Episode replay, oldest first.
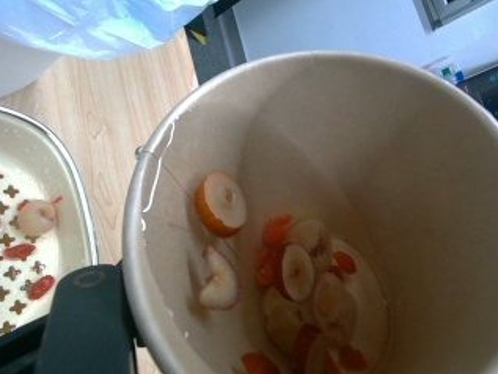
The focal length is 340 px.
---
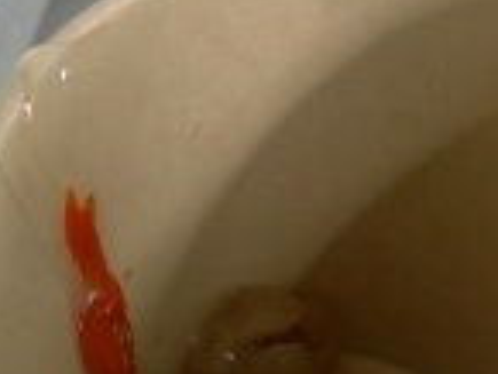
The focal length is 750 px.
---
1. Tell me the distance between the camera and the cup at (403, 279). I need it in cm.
13.9 centimeters
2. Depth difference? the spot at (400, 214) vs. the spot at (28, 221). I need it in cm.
4.8 centimeters
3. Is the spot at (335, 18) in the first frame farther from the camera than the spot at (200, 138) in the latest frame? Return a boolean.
True
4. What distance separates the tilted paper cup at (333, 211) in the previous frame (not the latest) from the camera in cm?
12.8 centimeters
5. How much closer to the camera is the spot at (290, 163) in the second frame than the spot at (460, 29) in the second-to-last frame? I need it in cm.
102.2 centimeters
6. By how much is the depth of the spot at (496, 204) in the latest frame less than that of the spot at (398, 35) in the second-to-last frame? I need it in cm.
116.2 centimeters
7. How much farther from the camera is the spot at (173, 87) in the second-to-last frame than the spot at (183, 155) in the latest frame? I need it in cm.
39.7 centimeters
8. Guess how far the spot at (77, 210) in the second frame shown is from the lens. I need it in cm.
8.8 centimeters
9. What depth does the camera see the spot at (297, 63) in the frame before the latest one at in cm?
8.8 centimeters
